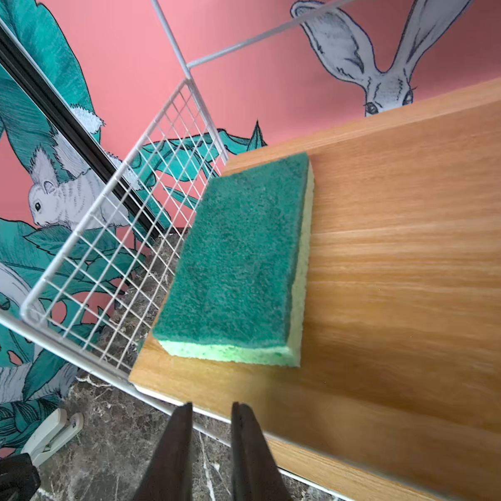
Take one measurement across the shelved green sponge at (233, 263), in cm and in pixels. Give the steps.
True size ≈ 11.2 cm
Edge pixels: (225, 361), (241, 172)
Size in pixels = √((241 − 225)² + (361 − 172)²) = 190 px
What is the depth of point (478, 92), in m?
0.15
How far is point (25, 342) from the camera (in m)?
0.54
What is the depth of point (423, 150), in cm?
14.8
